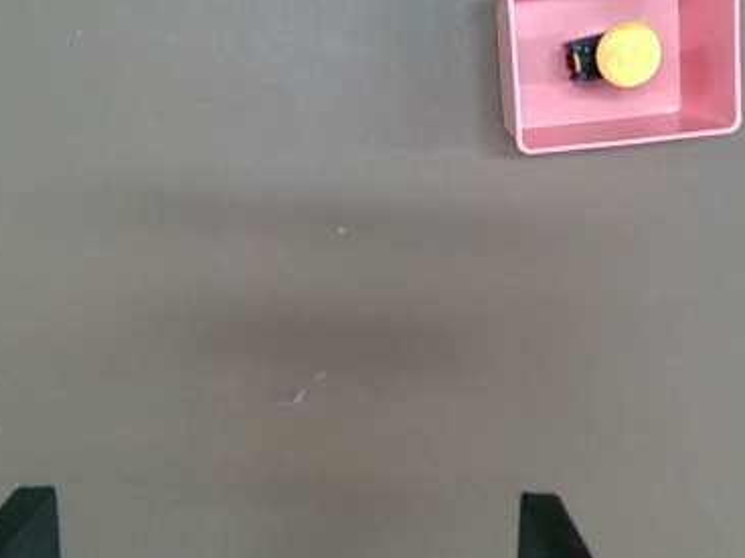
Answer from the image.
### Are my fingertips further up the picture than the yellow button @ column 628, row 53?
No

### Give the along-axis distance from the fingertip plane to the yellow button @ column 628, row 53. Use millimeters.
307mm

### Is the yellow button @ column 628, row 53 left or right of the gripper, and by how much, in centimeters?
Right 18cm

